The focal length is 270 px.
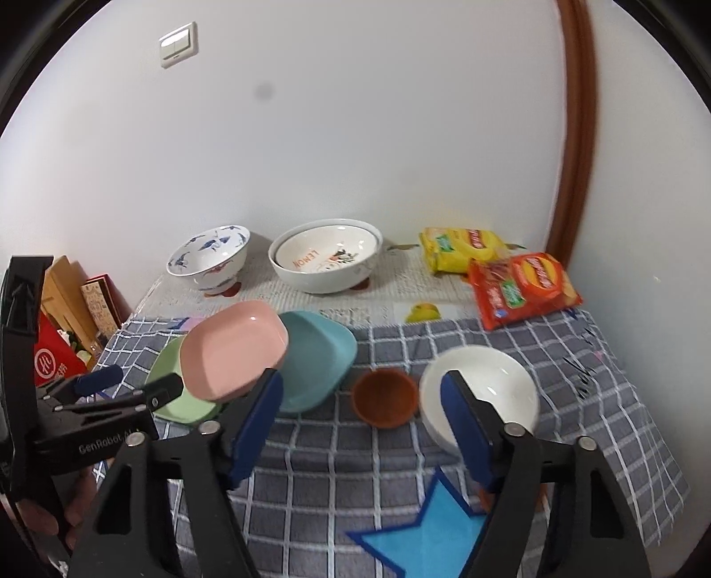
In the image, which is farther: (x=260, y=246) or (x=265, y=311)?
(x=260, y=246)

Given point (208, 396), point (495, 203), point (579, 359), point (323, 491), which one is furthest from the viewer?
point (495, 203)

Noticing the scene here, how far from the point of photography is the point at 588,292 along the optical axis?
46.2 cm

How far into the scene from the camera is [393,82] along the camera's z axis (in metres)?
0.371

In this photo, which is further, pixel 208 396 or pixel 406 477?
pixel 208 396

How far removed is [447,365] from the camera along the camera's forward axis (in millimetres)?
271

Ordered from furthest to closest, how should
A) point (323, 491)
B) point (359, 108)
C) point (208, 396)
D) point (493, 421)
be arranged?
point (359, 108) > point (208, 396) > point (323, 491) > point (493, 421)

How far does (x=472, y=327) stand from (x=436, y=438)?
0.194 metres

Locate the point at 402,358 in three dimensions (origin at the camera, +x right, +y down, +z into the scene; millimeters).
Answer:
(52, 70, 341)

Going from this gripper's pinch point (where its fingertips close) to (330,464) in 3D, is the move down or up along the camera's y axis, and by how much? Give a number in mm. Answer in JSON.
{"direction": "down", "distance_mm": 122}

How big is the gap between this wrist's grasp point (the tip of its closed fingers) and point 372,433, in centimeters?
17.2

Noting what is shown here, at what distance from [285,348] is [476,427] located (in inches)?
9.37

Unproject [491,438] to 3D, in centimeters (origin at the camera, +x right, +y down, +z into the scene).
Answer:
(4.0, 4.2, 7.0)

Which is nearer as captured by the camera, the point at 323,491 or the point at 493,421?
the point at 493,421

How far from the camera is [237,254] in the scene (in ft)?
1.420

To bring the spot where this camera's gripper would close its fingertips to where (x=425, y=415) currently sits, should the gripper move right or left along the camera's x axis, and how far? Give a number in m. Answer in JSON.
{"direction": "right", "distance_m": 0.055}

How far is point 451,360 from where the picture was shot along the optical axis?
0.896 feet

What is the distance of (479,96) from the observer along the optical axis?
1.231 feet

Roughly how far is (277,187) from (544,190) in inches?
23.10

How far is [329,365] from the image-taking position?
338 millimetres

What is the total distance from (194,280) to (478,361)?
448 mm

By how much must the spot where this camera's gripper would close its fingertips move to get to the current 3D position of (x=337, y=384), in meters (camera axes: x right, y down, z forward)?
(-0.027, 0.053, 0.161)

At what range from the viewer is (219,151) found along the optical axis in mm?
436

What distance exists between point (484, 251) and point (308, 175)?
0.361 metres

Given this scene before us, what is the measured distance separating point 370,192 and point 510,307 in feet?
1.101

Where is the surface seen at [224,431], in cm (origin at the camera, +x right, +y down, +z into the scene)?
(-4.3, 4.0, 7.2)

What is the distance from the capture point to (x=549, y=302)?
0.349 meters
